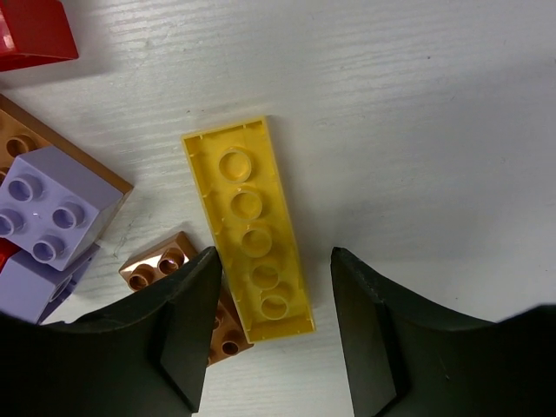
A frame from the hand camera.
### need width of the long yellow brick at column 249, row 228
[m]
0.031 meters

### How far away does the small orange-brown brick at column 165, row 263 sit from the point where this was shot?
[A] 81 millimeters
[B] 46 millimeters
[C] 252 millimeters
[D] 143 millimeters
D

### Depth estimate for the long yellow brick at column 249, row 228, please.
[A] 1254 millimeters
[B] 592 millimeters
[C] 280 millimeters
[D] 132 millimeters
D

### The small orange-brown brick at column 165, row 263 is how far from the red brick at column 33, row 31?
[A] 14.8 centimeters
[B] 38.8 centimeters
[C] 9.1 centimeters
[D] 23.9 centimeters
C

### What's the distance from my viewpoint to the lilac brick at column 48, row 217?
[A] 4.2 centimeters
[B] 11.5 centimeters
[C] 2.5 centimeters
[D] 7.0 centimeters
B

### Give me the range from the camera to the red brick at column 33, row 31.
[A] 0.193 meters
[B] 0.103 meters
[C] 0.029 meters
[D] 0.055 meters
B

